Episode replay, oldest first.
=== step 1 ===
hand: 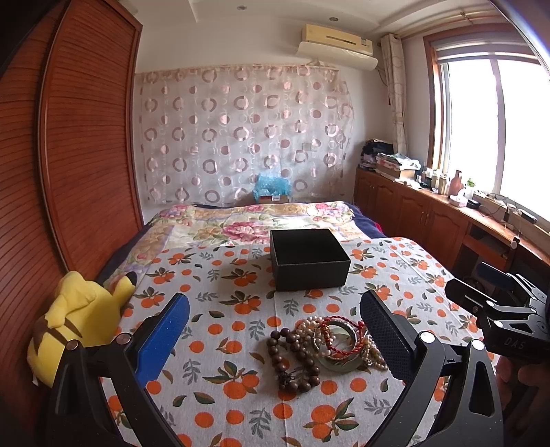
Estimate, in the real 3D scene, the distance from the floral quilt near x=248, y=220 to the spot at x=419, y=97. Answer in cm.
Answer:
209.5
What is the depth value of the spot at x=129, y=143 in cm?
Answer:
96.9
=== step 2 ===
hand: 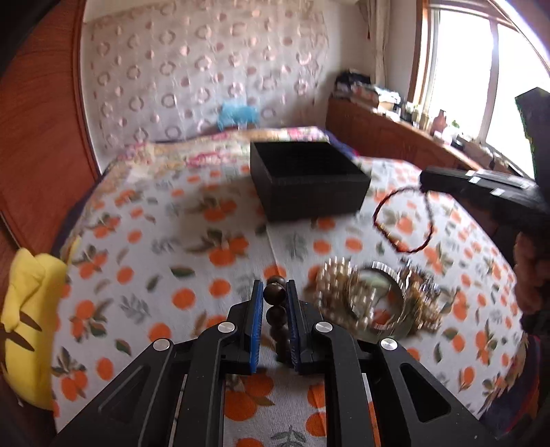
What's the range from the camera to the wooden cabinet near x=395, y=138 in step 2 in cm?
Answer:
128.6
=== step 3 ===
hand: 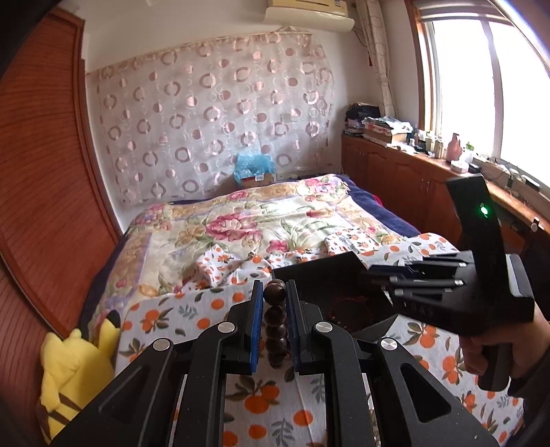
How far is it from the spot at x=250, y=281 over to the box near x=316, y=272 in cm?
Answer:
11.3
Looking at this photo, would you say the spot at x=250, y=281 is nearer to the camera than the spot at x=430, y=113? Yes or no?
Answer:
Yes
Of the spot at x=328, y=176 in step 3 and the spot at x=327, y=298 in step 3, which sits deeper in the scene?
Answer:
spot at x=328, y=176 in step 3
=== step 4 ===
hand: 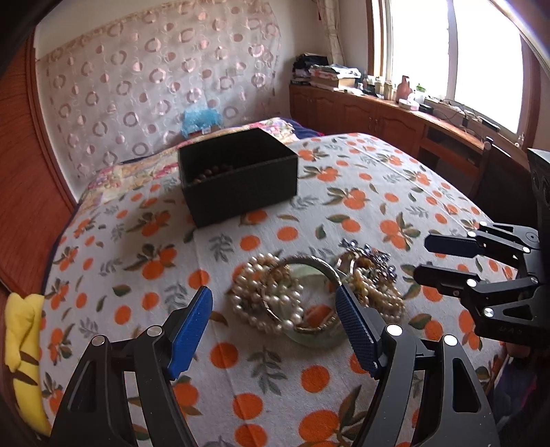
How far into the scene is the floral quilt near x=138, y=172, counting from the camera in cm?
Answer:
101.2
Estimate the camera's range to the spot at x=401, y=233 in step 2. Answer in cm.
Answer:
24.8
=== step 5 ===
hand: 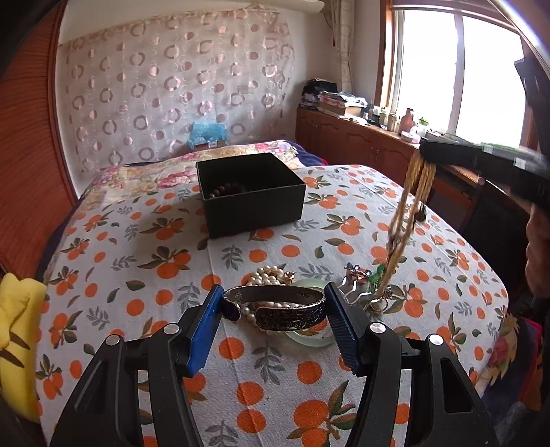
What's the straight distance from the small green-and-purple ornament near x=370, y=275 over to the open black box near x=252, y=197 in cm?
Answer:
16.1
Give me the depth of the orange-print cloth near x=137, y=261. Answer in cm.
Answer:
21.8
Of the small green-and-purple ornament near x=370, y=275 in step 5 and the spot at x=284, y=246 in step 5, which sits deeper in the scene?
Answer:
spot at x=284, y=246 in step 5
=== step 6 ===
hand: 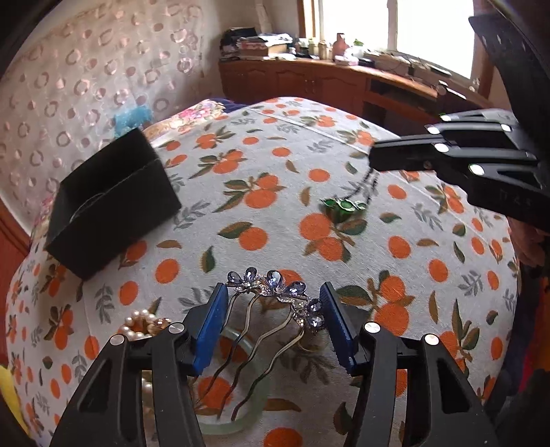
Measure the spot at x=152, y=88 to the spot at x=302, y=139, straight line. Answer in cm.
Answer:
193.2
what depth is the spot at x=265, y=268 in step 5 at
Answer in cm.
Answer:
21.9
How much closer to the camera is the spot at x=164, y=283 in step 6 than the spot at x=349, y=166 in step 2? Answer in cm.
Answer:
13.3
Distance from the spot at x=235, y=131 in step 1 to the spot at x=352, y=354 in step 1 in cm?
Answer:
209.5
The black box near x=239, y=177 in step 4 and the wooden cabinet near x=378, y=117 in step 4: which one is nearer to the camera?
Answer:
black box
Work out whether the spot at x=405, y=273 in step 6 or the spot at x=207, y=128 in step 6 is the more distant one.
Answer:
spot at x=207, y=128 in step 6
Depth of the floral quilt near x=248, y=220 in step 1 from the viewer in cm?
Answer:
136.0
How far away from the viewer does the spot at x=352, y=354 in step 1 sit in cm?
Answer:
23.0
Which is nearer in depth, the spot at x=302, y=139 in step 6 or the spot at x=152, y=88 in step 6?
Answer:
spot at x=302, y=139 in step 6
